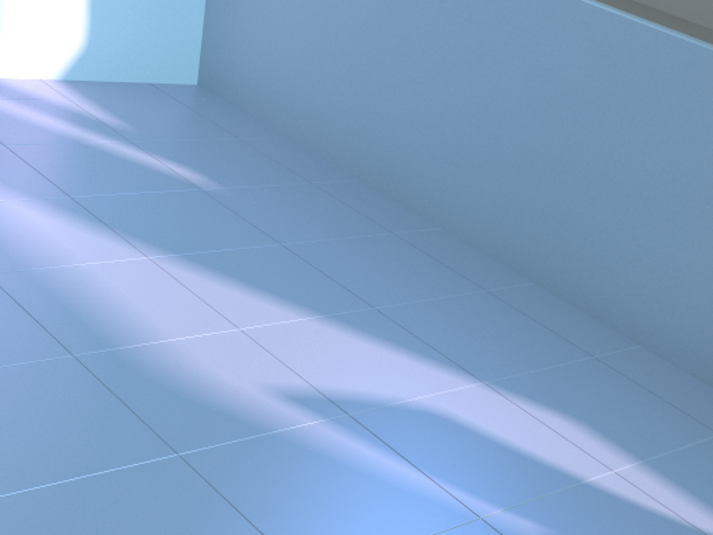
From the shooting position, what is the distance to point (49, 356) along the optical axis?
223 cm

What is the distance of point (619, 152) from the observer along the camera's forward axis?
2.94 meters

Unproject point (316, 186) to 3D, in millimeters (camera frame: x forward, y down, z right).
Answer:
(3470, -230, -113)

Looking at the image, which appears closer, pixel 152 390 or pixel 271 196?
pixel 152 390

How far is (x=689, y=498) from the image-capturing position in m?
2.30

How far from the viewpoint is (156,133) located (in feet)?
11.7

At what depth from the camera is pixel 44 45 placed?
3.75 metres

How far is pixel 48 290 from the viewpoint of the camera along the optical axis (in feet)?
8.11

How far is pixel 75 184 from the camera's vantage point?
305cm

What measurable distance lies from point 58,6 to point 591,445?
2.23 meters

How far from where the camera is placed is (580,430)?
245 cm

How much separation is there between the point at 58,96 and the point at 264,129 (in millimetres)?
641

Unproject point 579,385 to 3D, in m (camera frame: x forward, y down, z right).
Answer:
(2.65, 0.26, 0.49)

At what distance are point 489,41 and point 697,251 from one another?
2.66 feet

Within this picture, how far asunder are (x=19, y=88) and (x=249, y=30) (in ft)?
2.47

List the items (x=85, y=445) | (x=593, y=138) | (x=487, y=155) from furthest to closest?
(x=487, y=155) > (x=593, y=138) > (x=85, y=445)

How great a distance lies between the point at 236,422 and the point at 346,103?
1656mm

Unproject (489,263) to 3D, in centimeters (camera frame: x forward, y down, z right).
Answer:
(322, -1, 35)

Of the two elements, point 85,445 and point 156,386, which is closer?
point 85,445

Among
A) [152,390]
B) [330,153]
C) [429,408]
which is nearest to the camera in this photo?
[152,390]

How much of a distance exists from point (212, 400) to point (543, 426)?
0.68 m

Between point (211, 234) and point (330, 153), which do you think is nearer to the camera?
point (211, 234)

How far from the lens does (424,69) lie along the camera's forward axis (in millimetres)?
3380
